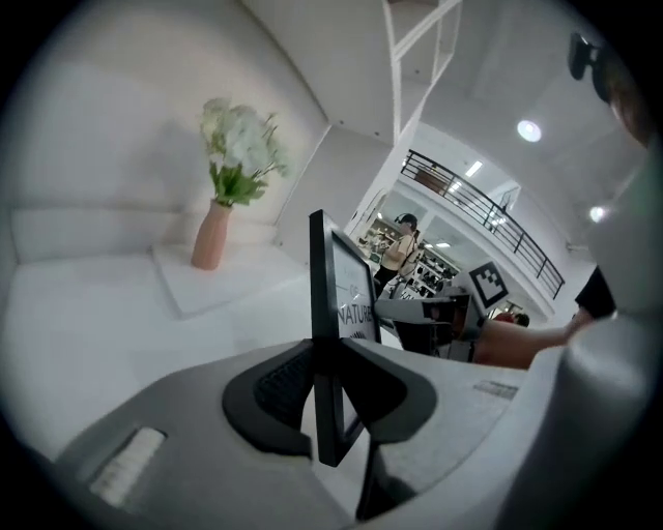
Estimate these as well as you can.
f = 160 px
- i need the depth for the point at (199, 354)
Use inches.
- about 6.0 in
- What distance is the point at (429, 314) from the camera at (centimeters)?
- about 16.8 cm
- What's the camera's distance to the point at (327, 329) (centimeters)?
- about 10.7 cm
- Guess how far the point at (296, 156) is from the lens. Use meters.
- about 0.450 m
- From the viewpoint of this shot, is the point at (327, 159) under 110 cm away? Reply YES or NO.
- YES
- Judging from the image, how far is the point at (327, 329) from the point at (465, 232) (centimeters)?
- about 485.5 cm
